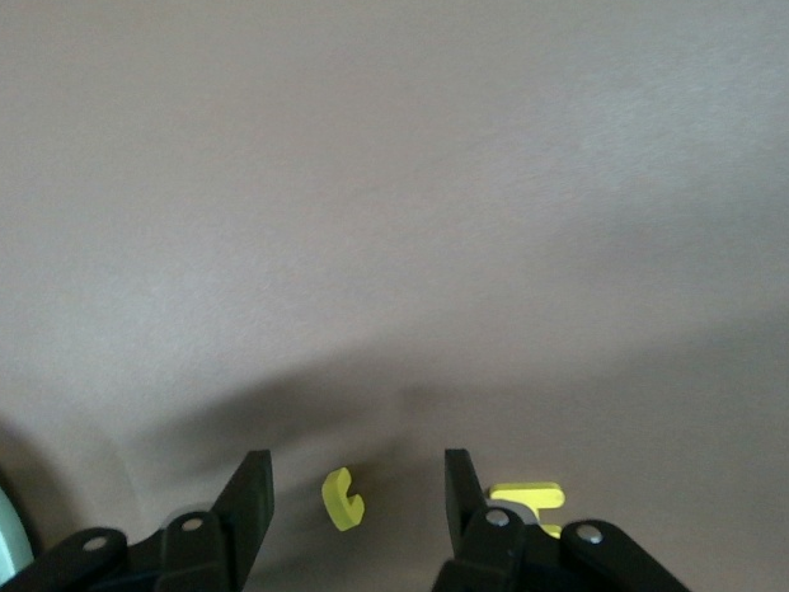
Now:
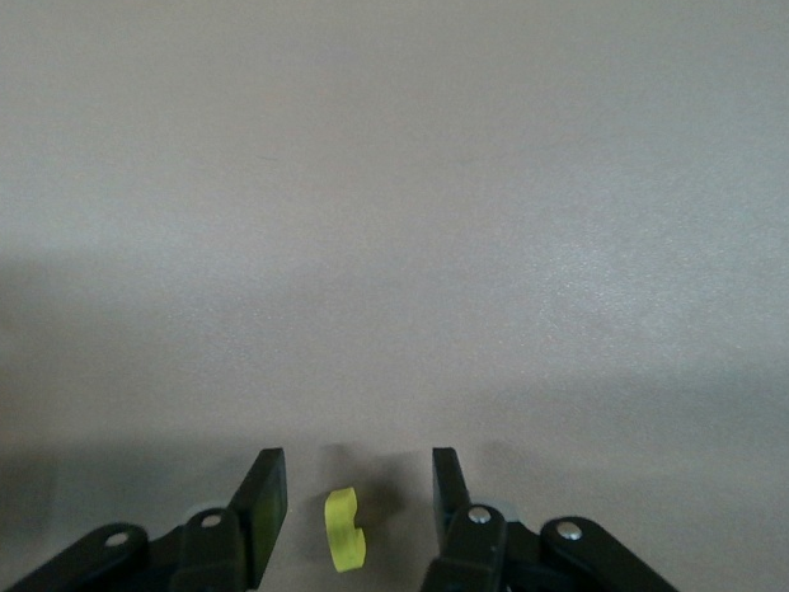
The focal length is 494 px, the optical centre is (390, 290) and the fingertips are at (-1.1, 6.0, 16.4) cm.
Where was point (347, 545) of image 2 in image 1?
[344, 512]
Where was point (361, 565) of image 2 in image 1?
[359, 523]
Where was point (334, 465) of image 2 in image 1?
[328, 442]
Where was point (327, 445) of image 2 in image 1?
[319, 428]
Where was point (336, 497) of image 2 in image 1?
[329, 478]
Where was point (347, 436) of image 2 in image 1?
[341, 419]
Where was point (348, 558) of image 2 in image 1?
[346, 521]
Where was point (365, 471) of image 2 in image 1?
[361, 444]
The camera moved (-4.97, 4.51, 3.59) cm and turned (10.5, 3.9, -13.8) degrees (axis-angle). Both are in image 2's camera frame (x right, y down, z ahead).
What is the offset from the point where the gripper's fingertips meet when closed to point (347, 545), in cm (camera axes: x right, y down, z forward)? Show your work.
Same point in image 1: (344, 512)
Lens distortion: small
Without the rotation = (344, 512) rotated by (-10.5, -3.9, 13.8) degrees = (233, 610)
Disparity in x = 233 - 347 = -114 px
Pixels from centre = 233 - 390 = -157 px
Depth = (focal length * move right - pixels from centre * move ahead) / disparity = (494 * (-4.97) - (-157) * 3.59) / (-114) = (-2455.18 - (-563.63)) / (-114) = -1891.55 / (-114) = 16.6 cm
Right of the camera = (x - centre x) * depth / focal length = (347 - 390) * 16.6 / 494 = -1.4 cm
Down from the camera = (y - centre y) * depth / focal length = (545 - 290) * 16.6 / 494 = 8.6 cm
Offset = (right, down, depth) - fingertips = (-1.4, 8.6, 16.6) - (-1.1, 6.0, 16.4) = (-0.3, 2.6, 0.2) cm
If I closed now, would that point be between the fingertips? no
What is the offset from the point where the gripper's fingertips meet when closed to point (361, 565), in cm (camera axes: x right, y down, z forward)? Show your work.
Same point in image 1: (359, 523)
Lens distortion: small
Without the rotation = (359, 523) rotated by (-10.5, -3.9, 13.8) degrees = (246, 627)
Disparity in x = 246 - 361 = -115 px
Pixels from centre = 246 - 390 = -144 px
Depth = (focal length * move right - pixels from centre * move ahead) / disparity = (494 * (-4.97) - (-144) * 3.59) / (-115) = (-2455.18 - (-516.96)) / (-115) = -1938.22 / (-115) = 16.9 cm
Right of the camera = (x - centre x) * depth / focal length = (361 - 390) * 16.9 / 494 = -1.0 cm
Down from the camera = (y - centre y) * depth / focal length = (565 - 290) * 16.9 / 494 = 9.4 cm
Offset = (right, down, depth) - fingertips = (-1.0, 9.4, 16.9) - (-1.1, 6.0, 16.4) = (0.1, 3.4, 0.5) cm
If I closed now, would that point be between the fingertips? no
